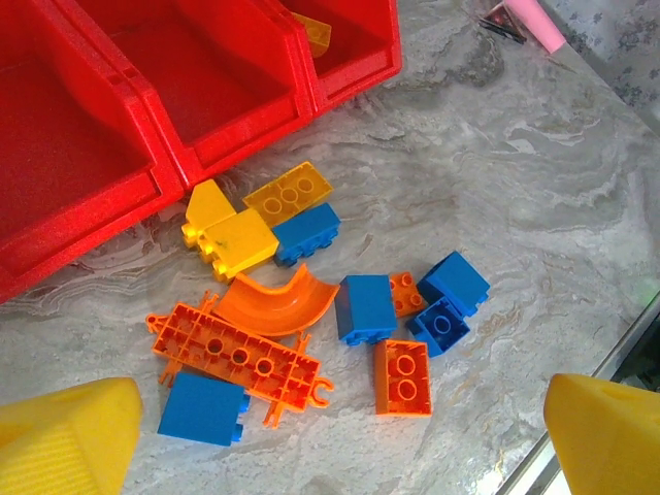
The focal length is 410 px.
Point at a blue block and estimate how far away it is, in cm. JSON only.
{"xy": [204, 406], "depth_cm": 21.7}
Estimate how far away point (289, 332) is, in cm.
26.1
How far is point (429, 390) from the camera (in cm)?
26.7
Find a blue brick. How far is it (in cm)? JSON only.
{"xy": [312, 229], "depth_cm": 28.2}
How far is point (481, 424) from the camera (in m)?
0.293
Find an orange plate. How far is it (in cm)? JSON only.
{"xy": [278, 311], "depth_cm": 27.1}
